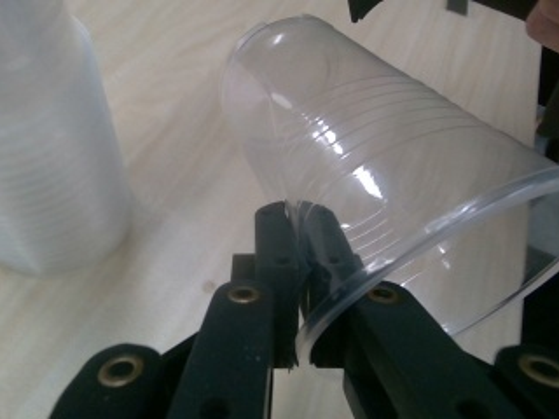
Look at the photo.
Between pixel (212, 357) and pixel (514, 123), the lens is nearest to pixel (212, 357).
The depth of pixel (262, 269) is 7.9 cm.
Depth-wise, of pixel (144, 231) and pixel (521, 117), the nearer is pixel (144, 231).
